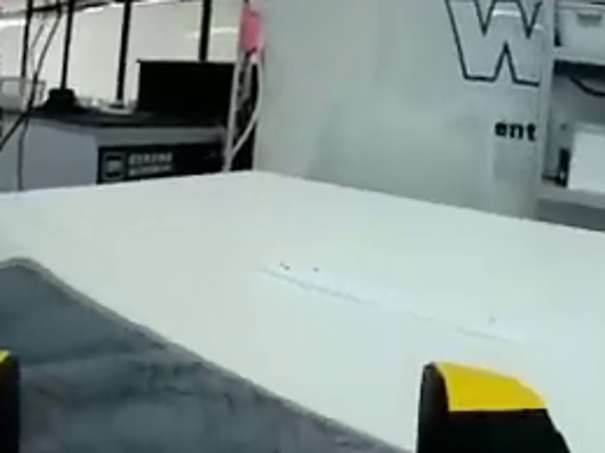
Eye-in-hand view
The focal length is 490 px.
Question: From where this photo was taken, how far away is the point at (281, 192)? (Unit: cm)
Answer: ~101.5 centimetres.

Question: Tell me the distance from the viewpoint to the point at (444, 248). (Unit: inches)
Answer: ~28.0 inches.

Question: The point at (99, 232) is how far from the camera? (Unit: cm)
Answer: ~58.5 centimetres.

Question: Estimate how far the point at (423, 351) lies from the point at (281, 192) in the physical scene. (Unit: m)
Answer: ~0.662 metres.

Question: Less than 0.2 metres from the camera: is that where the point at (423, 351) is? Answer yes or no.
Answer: No.

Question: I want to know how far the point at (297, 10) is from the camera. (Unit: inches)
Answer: ~106.2 inches.

